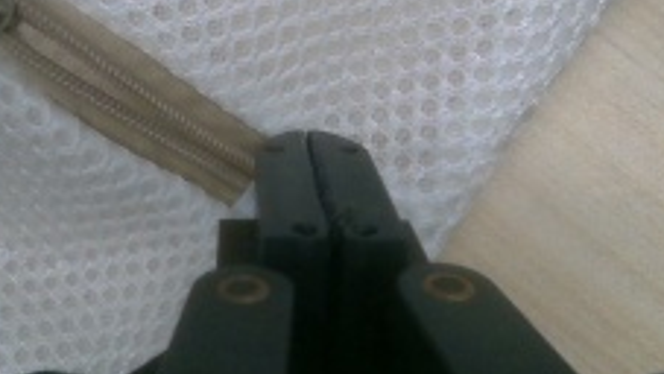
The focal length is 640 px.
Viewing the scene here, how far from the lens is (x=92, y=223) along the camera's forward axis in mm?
107

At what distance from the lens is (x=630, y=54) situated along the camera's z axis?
0.367 feet

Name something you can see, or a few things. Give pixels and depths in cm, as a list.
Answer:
- zipper [112,92]: 10.4 cm

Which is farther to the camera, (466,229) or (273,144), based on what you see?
(466,229)

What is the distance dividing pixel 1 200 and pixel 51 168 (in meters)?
0.012

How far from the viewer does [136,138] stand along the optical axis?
4.13 inches

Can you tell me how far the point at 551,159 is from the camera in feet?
0.371

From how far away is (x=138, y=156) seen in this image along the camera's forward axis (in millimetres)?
106

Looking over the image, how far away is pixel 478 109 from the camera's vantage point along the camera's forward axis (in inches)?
4.15

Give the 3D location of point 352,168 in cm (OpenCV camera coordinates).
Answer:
(0.2, -0.2, 8.2)

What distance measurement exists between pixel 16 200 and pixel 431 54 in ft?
0.249

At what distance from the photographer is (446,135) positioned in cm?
10.6

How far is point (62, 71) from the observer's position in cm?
10.3

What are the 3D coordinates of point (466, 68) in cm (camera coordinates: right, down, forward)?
(2.1, -1.9, 10.5)
